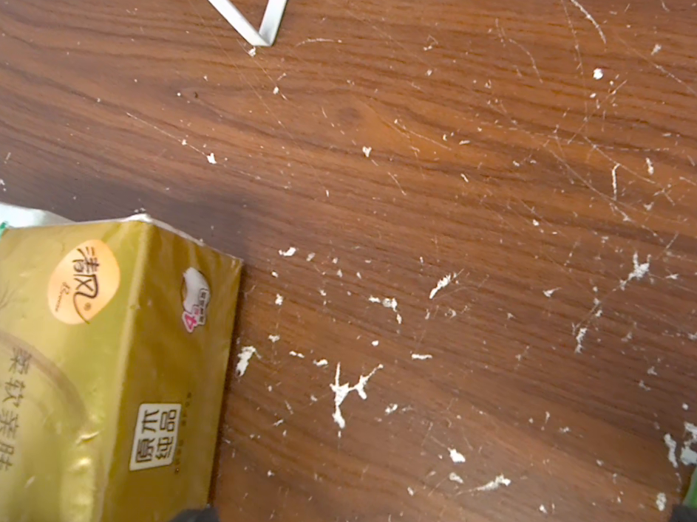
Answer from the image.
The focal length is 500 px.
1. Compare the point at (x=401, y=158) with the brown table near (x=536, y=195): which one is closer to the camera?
The brown table near (x=536, y=195).
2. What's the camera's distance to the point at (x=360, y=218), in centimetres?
About 26.6 centimetres.
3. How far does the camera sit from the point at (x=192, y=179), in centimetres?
About 32.0 centimetres.
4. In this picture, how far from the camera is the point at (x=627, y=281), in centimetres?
About 20.4 centimetres.
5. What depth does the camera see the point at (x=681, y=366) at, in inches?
About 7.4 inches.
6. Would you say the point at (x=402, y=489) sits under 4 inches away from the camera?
Nope.
